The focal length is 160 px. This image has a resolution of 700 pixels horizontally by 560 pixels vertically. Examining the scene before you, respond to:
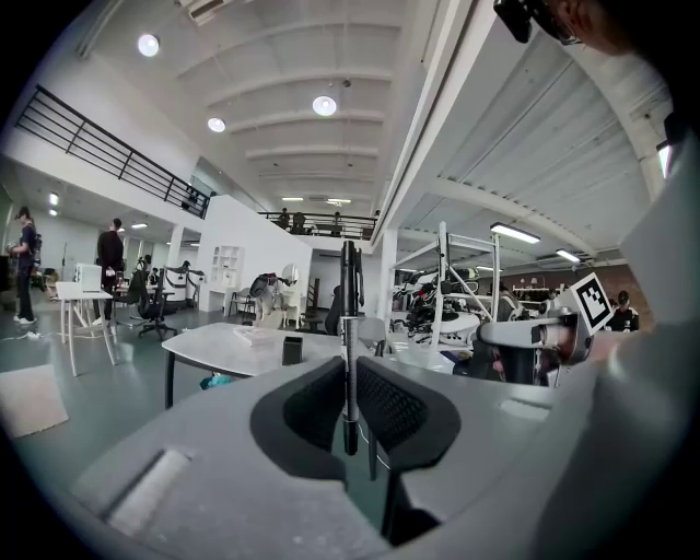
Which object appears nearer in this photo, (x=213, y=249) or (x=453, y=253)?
(x=453, y=253)

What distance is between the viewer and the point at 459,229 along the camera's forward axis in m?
3.36

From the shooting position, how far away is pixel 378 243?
15.312ft

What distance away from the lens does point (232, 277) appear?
4.15m

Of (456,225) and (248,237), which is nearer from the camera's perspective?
(456,225)

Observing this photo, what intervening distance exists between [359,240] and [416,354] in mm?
4466

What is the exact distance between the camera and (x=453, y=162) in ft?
5.08

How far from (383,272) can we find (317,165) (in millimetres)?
6122

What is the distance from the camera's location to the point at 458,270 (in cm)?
126.2

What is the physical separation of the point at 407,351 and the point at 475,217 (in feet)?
9.31

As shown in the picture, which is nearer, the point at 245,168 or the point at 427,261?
the point at 427,261

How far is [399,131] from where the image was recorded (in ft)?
12.35

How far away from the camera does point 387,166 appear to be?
542.5 cm

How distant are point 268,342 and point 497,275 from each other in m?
1.92

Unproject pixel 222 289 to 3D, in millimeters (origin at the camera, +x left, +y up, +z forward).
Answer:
(3420, -349, 3815)

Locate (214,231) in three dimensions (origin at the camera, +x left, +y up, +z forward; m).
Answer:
(4.283, 1.442, 4.317)

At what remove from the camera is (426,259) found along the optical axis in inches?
79.80
